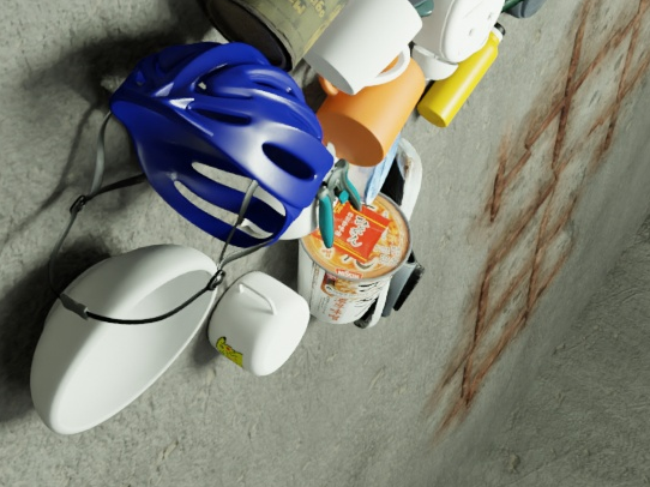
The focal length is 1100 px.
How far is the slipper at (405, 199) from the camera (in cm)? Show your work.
Opposite edges: (403, 137), (366, 328)
Physical size across the view ~ 22.7 cm
Size in the image = sqrt((403 - 366)**2 + (328 - 137)**2) = 195 px
Depth = focal length * physical size / size in the image = 1100 * 22.7 / 195 = 128.1 cm
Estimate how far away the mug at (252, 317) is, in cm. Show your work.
Opposite edges: (284, 284), (232, 362)
Physical size across the view ~ 9.6 cm
Size in the image = sqrt((284 - 232)**2 + (362 - 284)**2) = 94 px
Depth = focal length * physical size / size in the image = 1100 * 9.6 / 94 = 112.3 cm
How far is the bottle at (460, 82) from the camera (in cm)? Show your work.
Opposite edges: (499, 24), (430, 122)
Physical size across the view ~ 14.5 cm
Size in the image = sqrt((499 - 430)**2 + (122 - 24)**2) = 120 px
Depth = focal length * physical size / size in the image = 1100 * 14.5 / 120 = 132.9 cm
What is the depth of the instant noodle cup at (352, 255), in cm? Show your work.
Opposite edges: (347, 202), (347, 324)
Physical size across the view ~ 13.3 cm
Size in the image = 324 - 202 = 122 px
Depth = focal length * physical size / size in the image = 1100 * 13.3 / 122 = 119.9 cm
